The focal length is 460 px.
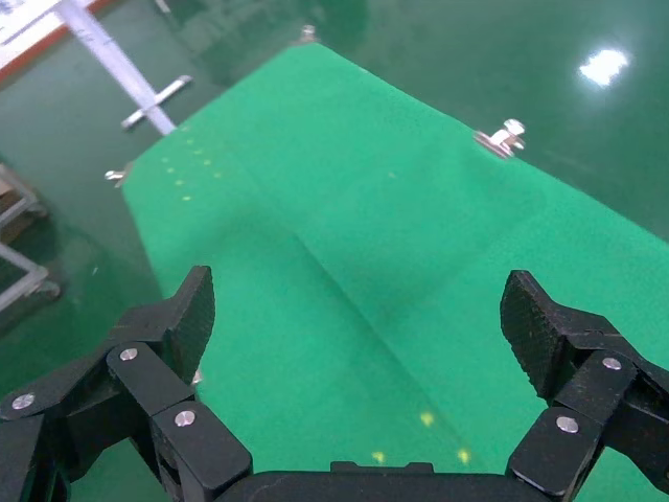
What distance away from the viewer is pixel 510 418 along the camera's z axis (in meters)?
0.47

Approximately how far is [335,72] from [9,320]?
1.85 metres

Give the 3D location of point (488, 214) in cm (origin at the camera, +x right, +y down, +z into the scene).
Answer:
(20.4, -4.8, 60.4)

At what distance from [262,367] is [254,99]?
594 millimetres

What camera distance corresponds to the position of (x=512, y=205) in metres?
0.60

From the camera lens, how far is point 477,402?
1.608ft

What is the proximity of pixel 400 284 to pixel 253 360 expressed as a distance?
22.9cm

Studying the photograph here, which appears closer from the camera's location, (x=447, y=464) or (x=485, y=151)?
(x=447, y=464)

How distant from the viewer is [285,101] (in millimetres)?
916

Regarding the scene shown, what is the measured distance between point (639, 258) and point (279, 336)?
0.45 m

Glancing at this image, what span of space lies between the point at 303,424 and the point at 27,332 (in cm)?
177.9

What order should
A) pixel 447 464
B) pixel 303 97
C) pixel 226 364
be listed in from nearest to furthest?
pixel 447 464
pixel 226 364
pixel 303 97

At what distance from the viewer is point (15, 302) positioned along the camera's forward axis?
198.0cm

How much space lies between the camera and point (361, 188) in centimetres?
72.0

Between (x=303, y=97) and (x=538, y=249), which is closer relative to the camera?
(x=538, y=249)

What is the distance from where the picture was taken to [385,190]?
699mm

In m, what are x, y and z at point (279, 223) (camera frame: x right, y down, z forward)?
(-0.090, -0.045, 0.749)

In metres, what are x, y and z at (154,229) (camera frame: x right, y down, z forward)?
(-0.348, -0.041, 0.877)

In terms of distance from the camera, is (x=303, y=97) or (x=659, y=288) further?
(x=303, y=97)

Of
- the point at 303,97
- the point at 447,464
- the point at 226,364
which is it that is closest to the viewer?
the point at 447,464

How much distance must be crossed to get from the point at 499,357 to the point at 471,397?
2.15 inches

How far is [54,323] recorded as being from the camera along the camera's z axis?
1.80 metres

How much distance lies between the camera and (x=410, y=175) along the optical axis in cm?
69.5
